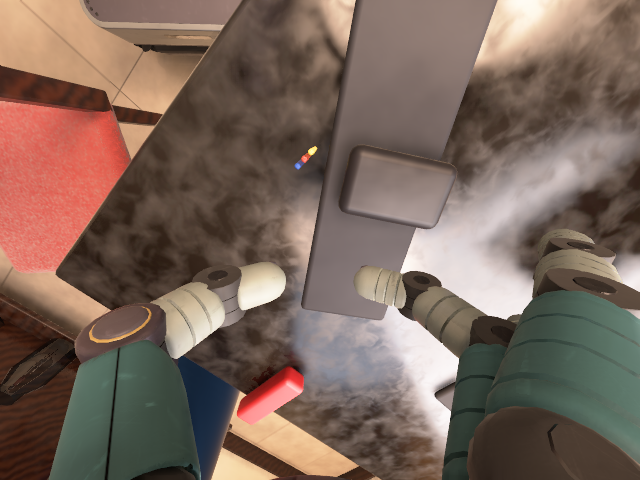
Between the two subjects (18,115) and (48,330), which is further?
(48,330)

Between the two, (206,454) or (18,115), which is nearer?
(18,115)

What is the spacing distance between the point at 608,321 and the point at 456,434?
0.060 m

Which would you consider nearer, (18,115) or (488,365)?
(488,365)

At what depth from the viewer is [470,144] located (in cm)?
31.6

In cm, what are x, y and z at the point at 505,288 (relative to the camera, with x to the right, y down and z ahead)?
(32.1, 8.4, 40.4)

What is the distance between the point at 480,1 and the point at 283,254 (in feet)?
1.256

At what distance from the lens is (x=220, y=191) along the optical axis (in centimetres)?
34.3

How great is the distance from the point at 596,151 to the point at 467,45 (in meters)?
0.240

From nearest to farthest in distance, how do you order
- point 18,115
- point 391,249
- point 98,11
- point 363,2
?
1. point 363,2
2. point 391,249
3. point 18,115
4. point 98,11

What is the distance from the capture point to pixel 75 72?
943mm

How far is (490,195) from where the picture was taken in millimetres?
343

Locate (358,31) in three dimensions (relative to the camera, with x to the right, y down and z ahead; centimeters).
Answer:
(4.2, -22.9, 25.7)

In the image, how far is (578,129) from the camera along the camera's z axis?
0.308m

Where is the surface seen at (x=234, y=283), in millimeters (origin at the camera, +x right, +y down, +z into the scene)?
(-56, 28, 152)

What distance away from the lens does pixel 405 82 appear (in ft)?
0.901

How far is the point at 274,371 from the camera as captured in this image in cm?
48.7

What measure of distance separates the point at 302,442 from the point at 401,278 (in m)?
2.388

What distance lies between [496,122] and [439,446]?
2.391ft

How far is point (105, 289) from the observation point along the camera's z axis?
1.349 ft

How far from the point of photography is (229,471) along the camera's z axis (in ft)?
5.590

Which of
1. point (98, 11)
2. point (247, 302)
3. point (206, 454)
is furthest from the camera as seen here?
point (206, 454)

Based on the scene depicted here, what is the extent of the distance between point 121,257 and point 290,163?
32.3 centimetres
